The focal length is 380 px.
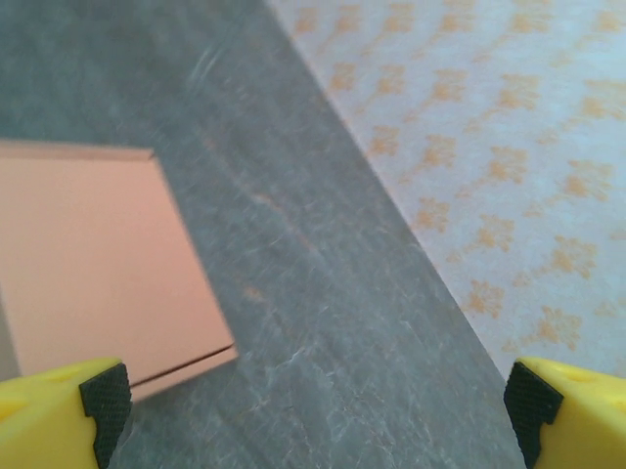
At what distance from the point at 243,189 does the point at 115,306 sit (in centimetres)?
20.5

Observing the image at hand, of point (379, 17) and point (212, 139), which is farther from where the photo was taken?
point (379, 17)

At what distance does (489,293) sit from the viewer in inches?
21.14

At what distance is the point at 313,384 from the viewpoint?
0.308 meters

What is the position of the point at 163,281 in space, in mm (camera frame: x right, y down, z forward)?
(-89, 30, 222)

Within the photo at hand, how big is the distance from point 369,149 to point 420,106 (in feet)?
0.341

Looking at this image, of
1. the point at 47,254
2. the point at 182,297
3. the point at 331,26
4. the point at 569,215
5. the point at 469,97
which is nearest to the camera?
the point at 47,254

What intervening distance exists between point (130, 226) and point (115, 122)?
0.465ft

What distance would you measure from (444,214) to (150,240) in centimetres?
44.6

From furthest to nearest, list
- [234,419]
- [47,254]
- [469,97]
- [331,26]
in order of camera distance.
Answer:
[331,26] → [469,97] → [234,419] → [47,254]

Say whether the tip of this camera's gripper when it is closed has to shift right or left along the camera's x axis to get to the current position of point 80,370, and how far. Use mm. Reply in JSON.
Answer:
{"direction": "left", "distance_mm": 51}

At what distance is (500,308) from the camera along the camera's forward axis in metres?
0.529

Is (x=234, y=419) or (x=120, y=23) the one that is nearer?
(x=234, y=419)

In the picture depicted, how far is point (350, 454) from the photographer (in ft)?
0.966

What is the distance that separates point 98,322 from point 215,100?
31.4cm

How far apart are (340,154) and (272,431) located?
40.2cm

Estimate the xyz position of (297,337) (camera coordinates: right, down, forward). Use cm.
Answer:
(-1.6, 9.0, 32.4)

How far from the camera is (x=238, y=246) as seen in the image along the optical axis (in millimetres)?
336

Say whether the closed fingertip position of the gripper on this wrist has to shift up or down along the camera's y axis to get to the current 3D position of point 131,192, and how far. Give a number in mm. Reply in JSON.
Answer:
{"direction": "up", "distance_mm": 59}

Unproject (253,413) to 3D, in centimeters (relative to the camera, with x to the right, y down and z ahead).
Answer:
(-4.3, 12.6, 26.1)

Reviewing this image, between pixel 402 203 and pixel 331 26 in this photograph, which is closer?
pixel 402 203

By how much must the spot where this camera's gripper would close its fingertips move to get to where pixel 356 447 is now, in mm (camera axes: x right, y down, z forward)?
(31, 137, 209)

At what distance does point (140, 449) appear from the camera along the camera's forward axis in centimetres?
20.7

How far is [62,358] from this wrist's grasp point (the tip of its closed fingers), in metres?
0.141

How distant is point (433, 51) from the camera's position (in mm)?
558

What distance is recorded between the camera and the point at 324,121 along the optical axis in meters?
0.598

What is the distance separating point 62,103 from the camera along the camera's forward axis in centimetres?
29.5
